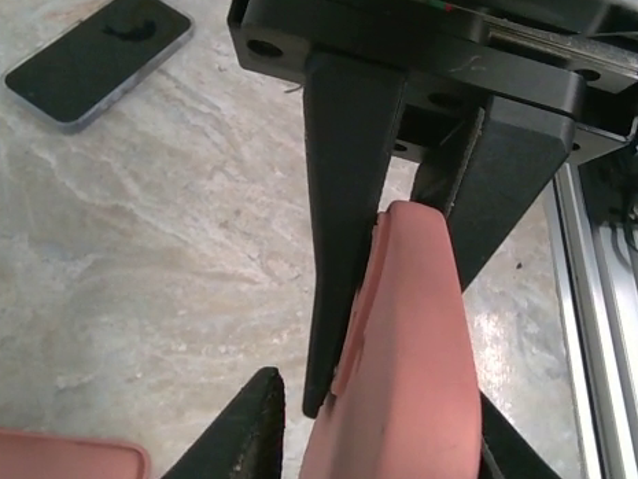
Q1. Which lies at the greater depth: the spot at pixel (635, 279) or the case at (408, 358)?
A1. spot at pixel (635, 279)

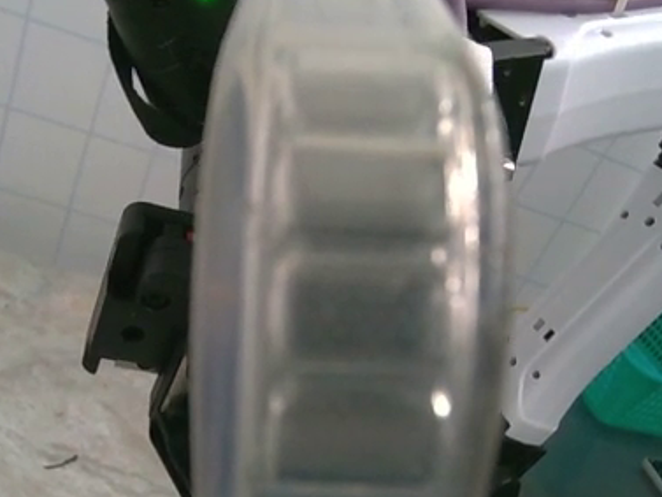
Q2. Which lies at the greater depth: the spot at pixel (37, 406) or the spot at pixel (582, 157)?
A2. spot at pixel (582, 157)

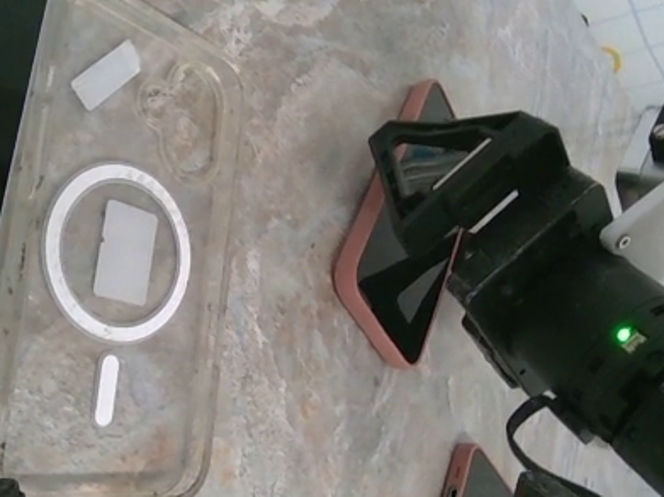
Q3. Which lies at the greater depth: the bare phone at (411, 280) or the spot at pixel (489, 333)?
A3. bare phone at (411, 280)

